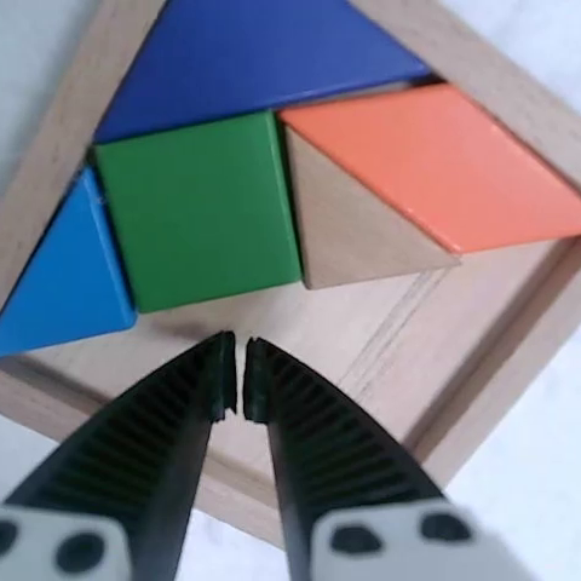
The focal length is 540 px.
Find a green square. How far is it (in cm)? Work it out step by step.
Location: (201, 205)
Edge pixels: (114, 230), (289, 195)
Size in pixels = √((289 - 114)² + (230 - 195)²) = 178 px
True size ≈ 3.7 cm
Distance from the camera = focal length × true size / size in pixels = 540 × 3.7 / 178 = 11.2 cm
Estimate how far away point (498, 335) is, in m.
0.13
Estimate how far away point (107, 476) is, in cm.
8.5
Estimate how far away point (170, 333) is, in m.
0.13
